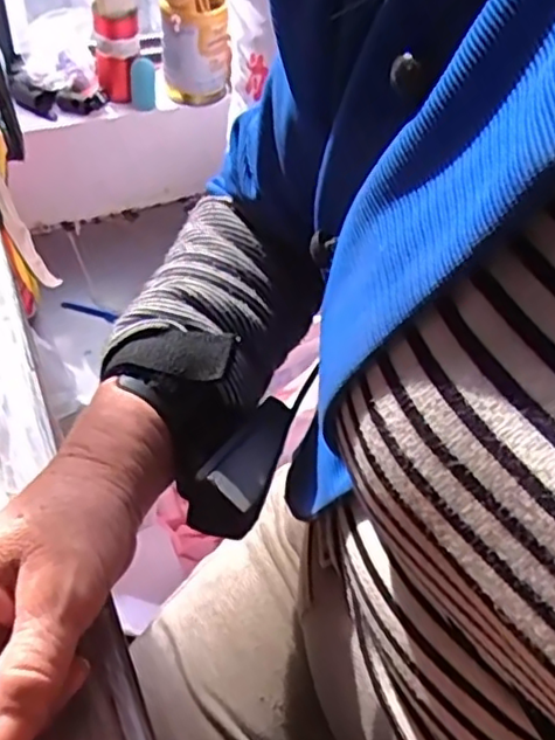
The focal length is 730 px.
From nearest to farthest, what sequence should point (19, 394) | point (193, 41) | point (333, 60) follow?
point (333, 60) → point (19, 394) → point (193, 41)

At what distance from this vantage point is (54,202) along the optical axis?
1430 mm

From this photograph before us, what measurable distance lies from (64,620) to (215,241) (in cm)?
18.9

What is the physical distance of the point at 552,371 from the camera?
0.175 metres

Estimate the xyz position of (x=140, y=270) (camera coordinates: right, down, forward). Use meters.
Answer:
(-0.280, -0.203, 1.489)

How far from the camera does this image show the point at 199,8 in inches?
52.18

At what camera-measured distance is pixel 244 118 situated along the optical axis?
13.53 inches

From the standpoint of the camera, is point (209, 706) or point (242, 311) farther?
point (209, 706)

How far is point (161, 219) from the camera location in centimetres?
155.1

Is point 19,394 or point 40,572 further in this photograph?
point 19,394

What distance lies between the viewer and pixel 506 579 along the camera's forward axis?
0.182 meters

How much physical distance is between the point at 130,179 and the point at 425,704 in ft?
4.466

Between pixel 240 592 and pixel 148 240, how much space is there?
121.3 cm

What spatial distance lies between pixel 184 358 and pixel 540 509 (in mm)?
171

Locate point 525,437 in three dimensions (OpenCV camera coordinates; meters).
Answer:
(0.060, 0.016, 0.175)

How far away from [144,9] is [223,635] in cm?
131.5

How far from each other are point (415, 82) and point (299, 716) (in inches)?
12.42

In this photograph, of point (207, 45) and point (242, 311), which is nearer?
point (242, 311)

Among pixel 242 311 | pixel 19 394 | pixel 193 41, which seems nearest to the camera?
pixel 242 311

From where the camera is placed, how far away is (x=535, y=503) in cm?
17.2

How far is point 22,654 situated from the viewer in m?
0.222

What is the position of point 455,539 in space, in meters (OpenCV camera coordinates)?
(0.047, 0.045, 0.192)

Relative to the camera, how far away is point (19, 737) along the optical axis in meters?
0.216
